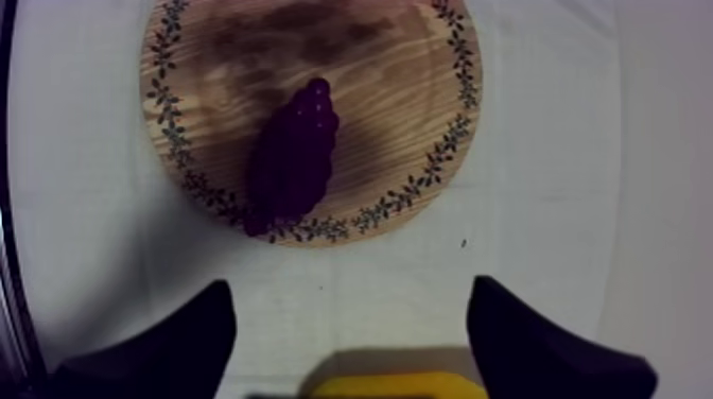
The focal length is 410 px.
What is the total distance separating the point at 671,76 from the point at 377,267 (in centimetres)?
43.5

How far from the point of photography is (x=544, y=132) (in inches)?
15.93

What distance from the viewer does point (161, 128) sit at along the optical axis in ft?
0.957

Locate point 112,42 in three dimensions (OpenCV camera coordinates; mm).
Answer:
(-208, -129, 271)

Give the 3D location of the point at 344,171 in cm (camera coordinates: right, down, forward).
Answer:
(-2.0, -2.5, 34.7)

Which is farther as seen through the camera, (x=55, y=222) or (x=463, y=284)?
(x=463, y=284)

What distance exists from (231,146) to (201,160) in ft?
0.089

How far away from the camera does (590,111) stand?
0.420 metres

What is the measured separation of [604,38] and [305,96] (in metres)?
0.370

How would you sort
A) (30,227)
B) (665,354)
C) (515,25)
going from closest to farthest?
1. (30,227)
2. (515,25)
3. (665,354)

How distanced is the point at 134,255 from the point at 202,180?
0.090m

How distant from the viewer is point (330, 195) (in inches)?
13.50

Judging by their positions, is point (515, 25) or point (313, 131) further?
point (515, 25)

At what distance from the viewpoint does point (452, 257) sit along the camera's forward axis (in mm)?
394

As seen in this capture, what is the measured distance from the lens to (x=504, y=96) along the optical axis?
0.384 meters

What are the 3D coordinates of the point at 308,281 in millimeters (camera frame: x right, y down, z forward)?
(-53, 71, 355)

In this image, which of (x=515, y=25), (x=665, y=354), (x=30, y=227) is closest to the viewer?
(x=30, y=227)

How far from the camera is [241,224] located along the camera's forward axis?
321mm

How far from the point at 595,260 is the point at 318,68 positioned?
0.398 meters

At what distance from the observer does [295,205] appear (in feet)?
1.005

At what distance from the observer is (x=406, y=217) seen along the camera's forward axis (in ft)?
1.179

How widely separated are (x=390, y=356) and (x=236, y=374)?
0.153 meters

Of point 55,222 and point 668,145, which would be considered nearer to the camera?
point 55,222
